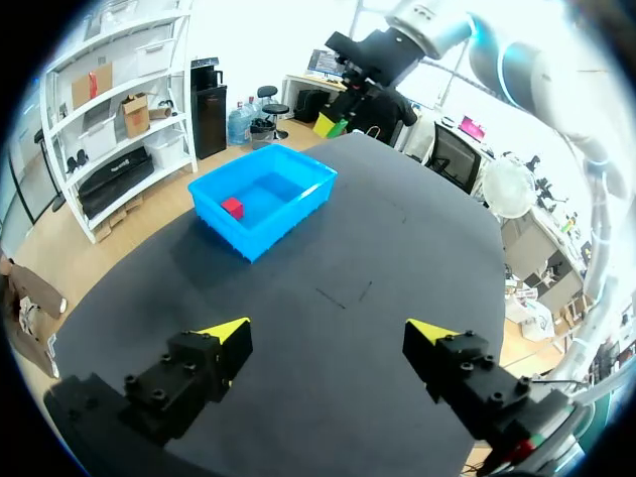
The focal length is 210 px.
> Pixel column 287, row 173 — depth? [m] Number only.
0.459
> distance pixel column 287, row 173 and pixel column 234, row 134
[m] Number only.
1.906
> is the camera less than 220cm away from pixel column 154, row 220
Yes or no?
Yes.
